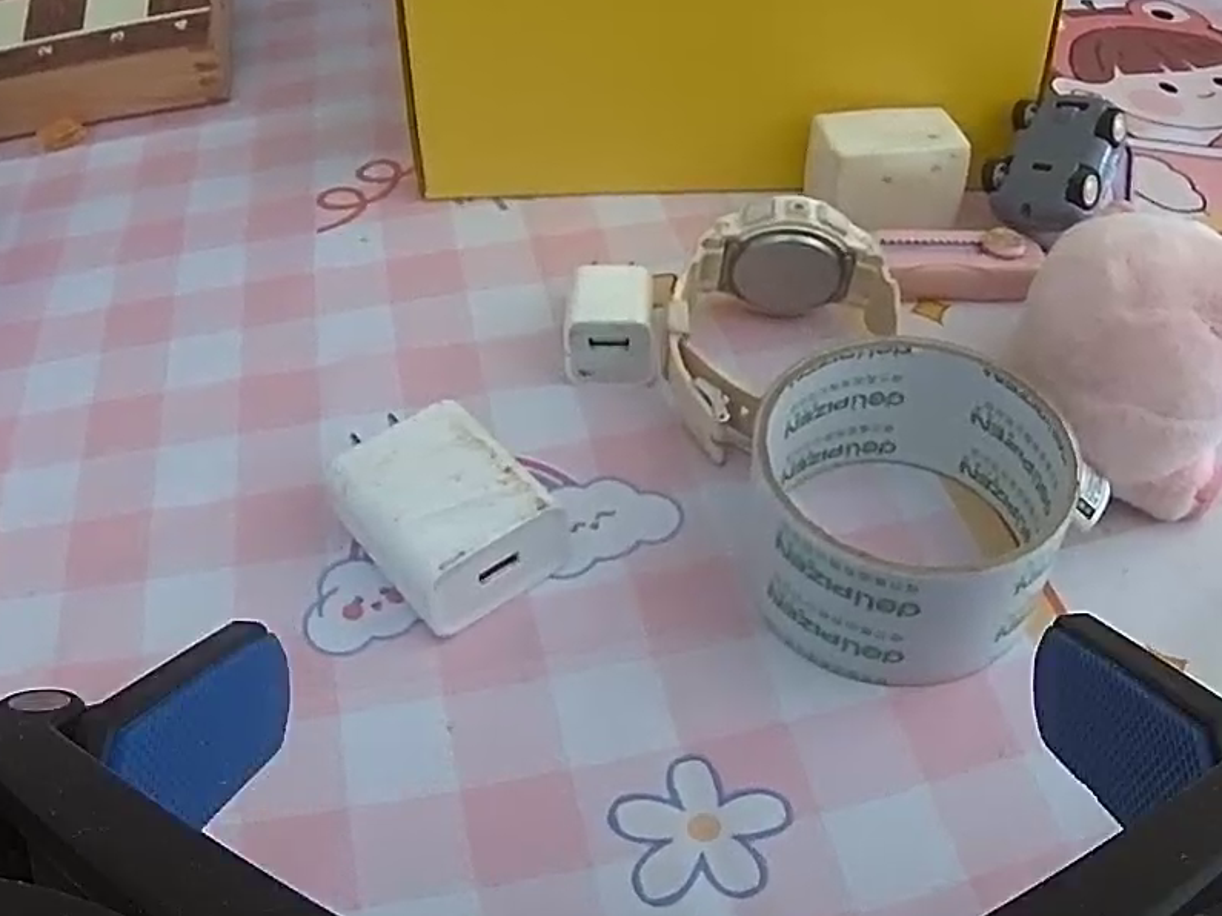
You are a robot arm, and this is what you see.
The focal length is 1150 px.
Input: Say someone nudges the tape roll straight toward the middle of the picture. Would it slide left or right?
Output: left
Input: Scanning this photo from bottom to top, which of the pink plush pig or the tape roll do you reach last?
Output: the pink plush pig
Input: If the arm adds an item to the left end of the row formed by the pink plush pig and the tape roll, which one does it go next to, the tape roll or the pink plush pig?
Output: the tape roll
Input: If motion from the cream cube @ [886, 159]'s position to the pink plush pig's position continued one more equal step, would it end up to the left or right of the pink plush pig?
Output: right
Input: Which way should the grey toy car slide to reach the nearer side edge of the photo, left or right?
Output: right
